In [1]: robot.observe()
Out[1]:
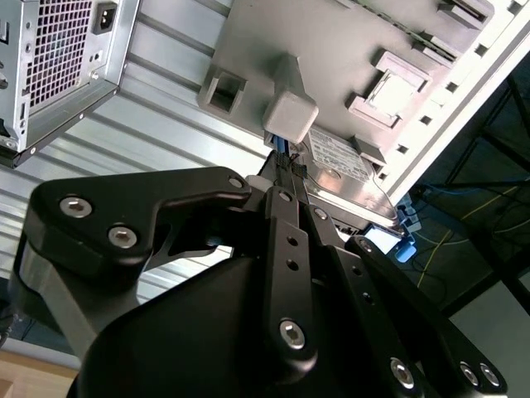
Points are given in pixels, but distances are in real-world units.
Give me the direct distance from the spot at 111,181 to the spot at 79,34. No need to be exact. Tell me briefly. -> Close to 223 millimeters.
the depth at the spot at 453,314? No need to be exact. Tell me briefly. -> Approximately 1716 millimeters.
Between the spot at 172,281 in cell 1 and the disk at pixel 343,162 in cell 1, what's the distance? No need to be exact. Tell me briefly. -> Around 341 millimeters, point to point.
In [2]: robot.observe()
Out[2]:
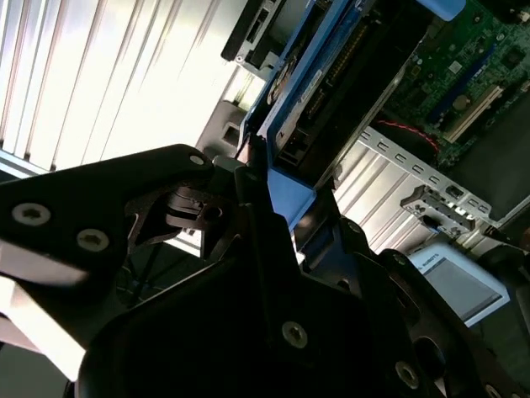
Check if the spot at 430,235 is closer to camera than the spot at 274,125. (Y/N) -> N
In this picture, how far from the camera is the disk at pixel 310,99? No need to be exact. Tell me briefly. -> Its depth is about 131 millimeters.
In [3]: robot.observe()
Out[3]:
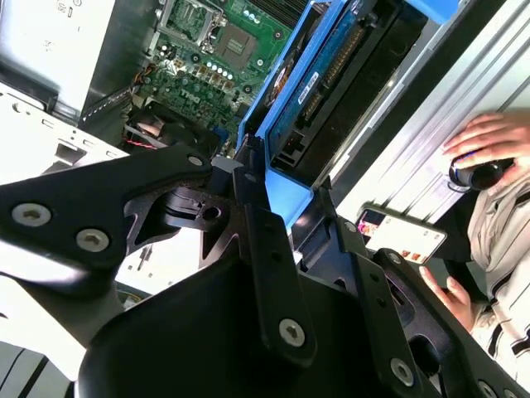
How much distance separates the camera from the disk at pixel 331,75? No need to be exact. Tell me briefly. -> Roughly 131 millimeters.
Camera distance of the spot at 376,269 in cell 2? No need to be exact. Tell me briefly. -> About 99 millimeters from the camera.
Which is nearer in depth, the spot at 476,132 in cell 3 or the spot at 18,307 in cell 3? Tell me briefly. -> The closer one is the spot at 18,307 in cell 3.
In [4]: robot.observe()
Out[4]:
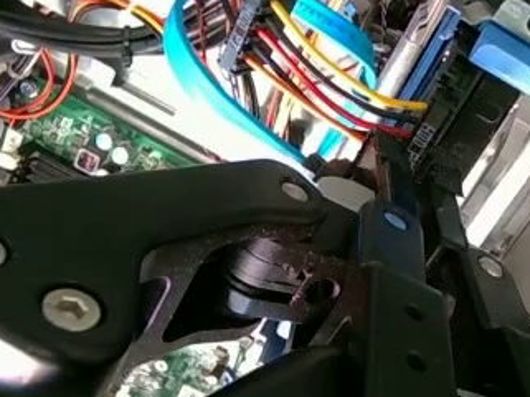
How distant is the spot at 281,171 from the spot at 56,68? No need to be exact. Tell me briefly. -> Around 244 millimeters.
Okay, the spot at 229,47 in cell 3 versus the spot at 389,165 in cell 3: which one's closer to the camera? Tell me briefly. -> Pretty sure it's the spot at 229,47 in cell 3.
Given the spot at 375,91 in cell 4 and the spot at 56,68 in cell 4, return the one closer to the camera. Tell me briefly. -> the spot at 375,91 in cell 4
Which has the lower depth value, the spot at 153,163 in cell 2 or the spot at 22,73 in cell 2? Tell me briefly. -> The spot at 153,163 in cell 2, it seems.
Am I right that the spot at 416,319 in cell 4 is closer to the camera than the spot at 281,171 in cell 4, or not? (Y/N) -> Y
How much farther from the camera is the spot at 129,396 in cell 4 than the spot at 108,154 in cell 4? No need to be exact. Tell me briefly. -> The gap is 58 millimeters.
